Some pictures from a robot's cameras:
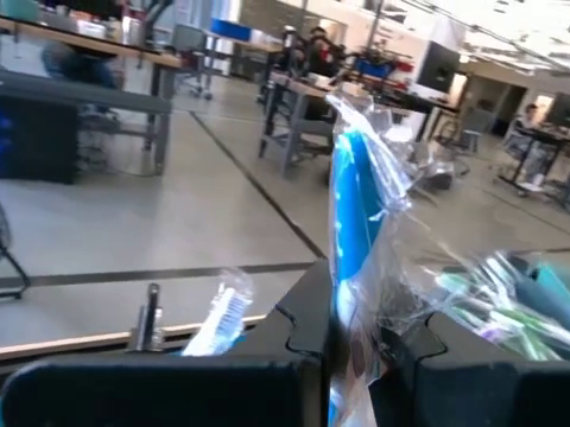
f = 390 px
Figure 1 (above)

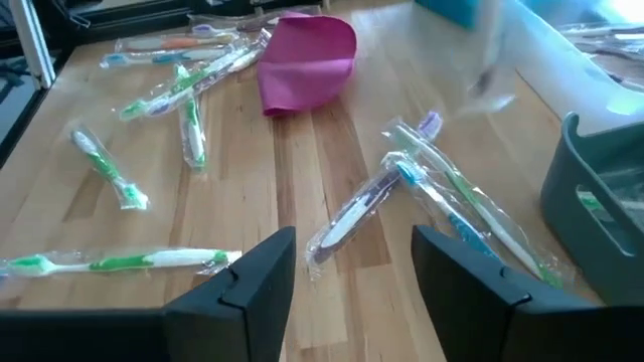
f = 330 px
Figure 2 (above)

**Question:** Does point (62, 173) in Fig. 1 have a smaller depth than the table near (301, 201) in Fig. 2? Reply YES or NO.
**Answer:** NO

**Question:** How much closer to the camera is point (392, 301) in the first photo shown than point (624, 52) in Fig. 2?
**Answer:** 0.23 metres

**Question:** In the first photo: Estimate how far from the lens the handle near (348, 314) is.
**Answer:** about 0.08 metres

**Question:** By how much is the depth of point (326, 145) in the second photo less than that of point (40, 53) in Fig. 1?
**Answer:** 2.18 metres

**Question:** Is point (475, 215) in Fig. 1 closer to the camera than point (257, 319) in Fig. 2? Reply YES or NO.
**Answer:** NO

